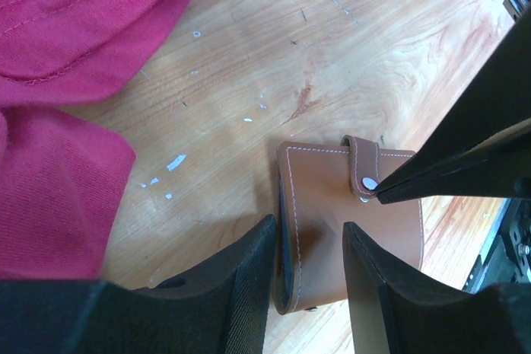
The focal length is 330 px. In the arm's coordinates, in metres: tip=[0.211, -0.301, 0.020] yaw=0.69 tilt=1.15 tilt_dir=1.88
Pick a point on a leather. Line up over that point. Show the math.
Leather: pixel (323, 171)
Spot straight below the gripper: (307, 226)
Gap right in the picture ≈ 0.009 m
Gap up in the picture ≈ 0.026 m
Picture right, in the arm's axes = (cos(yaw), sin(yaw)) = (cos(0.69), sin(0.69)) = (0.771, 0.637)
Picture up, in the arm's axes = (-sin(yaw), cos(yaw)) = (-0.637, 0.771)
Move = gap right * picture right + gap up * picture up = 0.009 * (0.771, 0.637) + 0.026 * (-0.637, 0.771) = (-0.010, 0.026) m
New position = tip + move = (0.211, -0.301) + (-0.010, 0.026) = (0.201, -0.275) m
Distance to move = sqrt((-0.010)^2 + 0.026^2) = 0.028 m
Lined up already (within 0.02 m)? 0.028 >= 0.02, so no
